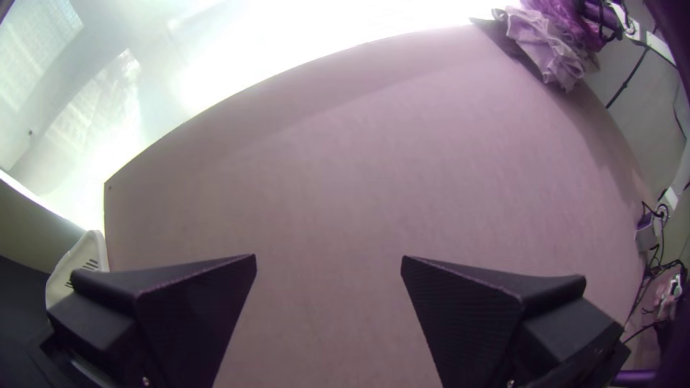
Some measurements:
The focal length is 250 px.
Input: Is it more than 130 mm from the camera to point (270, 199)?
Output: yes
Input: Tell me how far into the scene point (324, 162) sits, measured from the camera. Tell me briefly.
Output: 301 mm, roughly.
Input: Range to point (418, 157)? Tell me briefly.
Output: Approximately 293 mm.
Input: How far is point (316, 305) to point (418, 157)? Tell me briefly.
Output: Just about 212 mm.
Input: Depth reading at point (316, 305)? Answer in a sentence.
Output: That's 239 mm.
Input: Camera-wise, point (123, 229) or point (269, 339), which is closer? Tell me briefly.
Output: Closer: point (269, 339)
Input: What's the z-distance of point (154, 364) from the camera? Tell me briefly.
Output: 39 mm.
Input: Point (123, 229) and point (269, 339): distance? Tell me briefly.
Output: approx 287 mm
